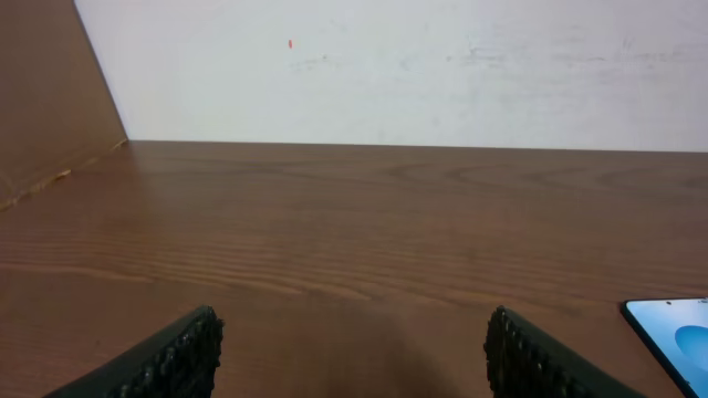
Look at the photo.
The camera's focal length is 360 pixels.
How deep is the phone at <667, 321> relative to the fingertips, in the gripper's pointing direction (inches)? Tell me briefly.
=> Roughly 5.5 in ahead of the tips.
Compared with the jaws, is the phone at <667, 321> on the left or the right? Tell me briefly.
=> Looks like right.
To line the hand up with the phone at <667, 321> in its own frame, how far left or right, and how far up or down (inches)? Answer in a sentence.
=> The gripper should go 9.7 in right and 5.4 in down.
